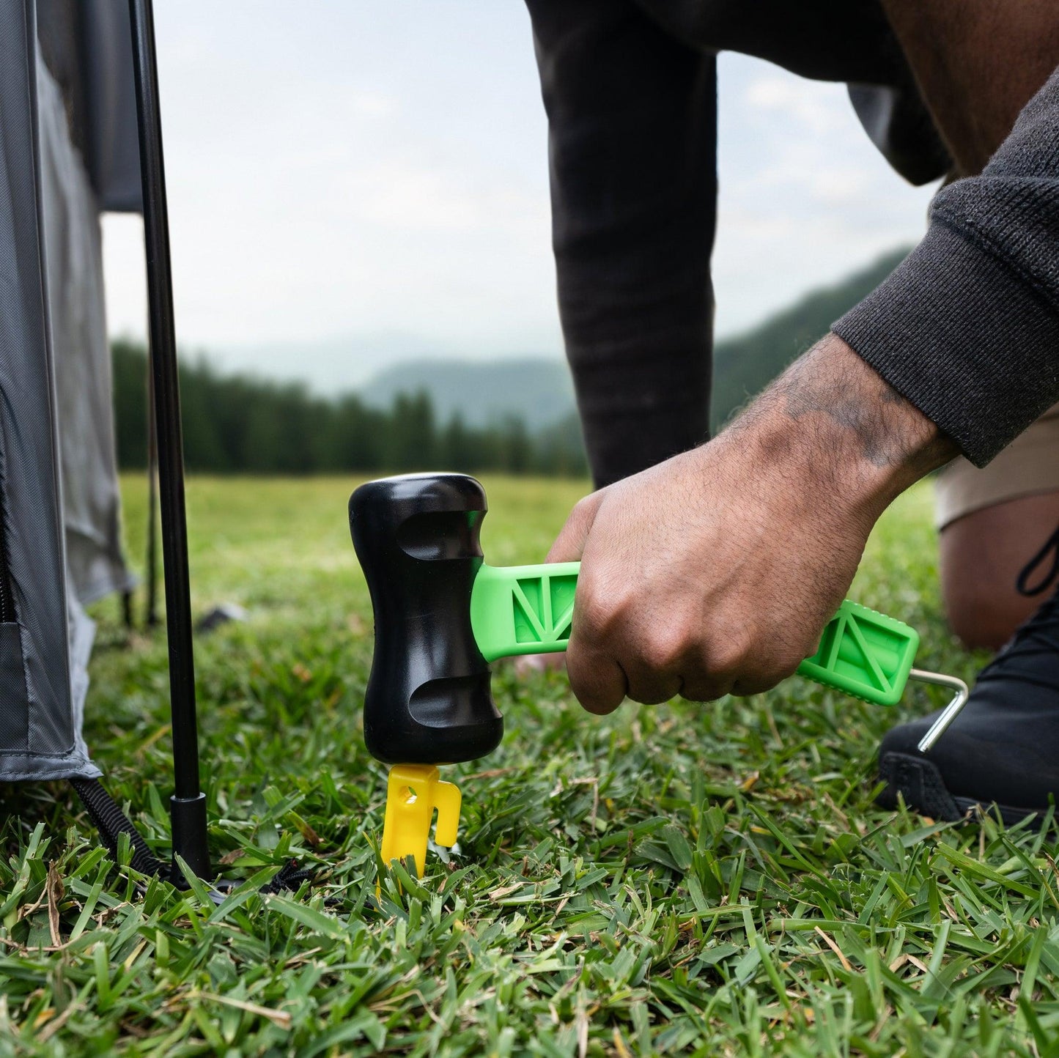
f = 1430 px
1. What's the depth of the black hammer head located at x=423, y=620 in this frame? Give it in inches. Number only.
23.9
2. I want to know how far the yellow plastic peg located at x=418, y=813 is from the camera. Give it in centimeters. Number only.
61.1
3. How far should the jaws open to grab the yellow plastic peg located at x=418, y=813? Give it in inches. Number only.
1.2
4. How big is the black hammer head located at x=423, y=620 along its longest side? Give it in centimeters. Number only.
12.0
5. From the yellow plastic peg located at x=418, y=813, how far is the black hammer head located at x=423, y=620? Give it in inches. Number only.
3.3
